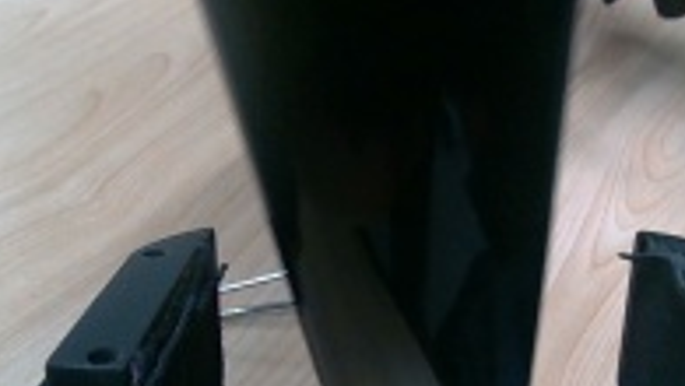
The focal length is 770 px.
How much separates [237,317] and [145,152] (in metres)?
0.093

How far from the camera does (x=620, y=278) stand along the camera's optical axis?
328 mm

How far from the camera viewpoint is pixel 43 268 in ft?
0.916

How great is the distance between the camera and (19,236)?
0.943 feet

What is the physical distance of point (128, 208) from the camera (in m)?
0.306

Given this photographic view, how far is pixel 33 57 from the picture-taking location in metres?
0.359

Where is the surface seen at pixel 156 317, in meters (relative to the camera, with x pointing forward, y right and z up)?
(0.082, -0.020, -0.014)

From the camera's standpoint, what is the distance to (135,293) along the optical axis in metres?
0.087

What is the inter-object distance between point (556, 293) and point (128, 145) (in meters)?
0.192

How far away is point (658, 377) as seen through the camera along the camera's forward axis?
0.093 metres

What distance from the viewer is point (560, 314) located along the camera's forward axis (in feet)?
1.011

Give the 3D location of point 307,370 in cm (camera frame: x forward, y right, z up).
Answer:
(26.8, -1.3, -6.4)

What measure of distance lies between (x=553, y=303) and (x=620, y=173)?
3.90 inches

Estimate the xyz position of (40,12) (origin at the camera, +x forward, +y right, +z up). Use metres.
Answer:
(0.384, -0.148, 0.087)

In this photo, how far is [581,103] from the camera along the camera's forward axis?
411 millimetres
